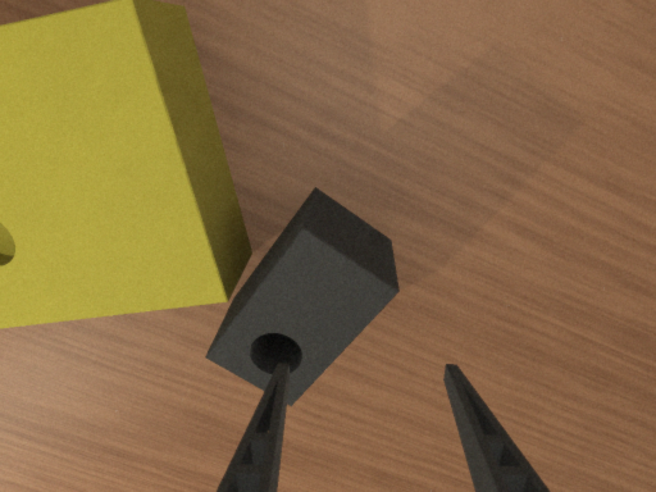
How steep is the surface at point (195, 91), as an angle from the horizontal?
90°.
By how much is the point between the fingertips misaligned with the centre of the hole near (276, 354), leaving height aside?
4.3 cm.
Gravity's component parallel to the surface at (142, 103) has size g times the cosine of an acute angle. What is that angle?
90°.
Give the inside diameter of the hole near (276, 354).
2.1 cm.
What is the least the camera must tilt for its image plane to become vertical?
64°.
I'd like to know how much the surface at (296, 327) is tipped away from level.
0°.
